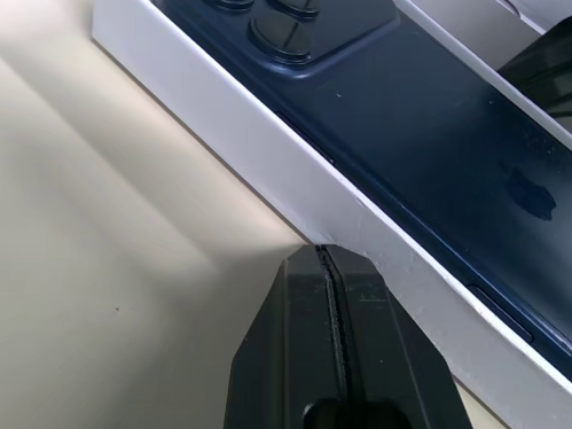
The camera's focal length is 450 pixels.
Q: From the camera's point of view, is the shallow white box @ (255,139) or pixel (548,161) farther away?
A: Looks like pixel (548,161).
